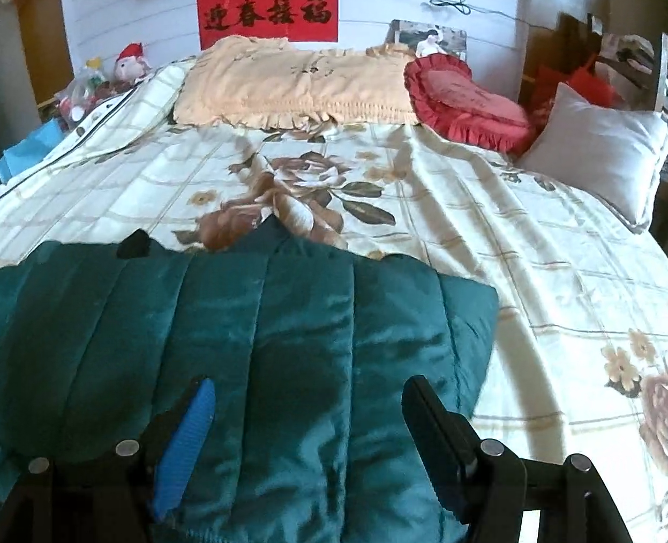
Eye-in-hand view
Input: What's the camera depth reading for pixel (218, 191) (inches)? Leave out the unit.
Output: 16.2
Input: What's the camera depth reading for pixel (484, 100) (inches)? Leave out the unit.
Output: 28.2
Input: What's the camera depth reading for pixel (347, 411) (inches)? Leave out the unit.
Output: 5.9
